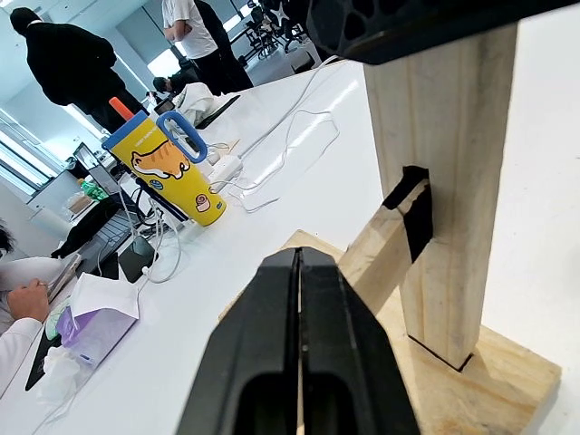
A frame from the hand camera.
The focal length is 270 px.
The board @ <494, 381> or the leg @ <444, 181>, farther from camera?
the board
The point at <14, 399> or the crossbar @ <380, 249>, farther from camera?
the point at <14, 399>
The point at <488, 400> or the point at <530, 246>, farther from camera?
the point at <530, 246>
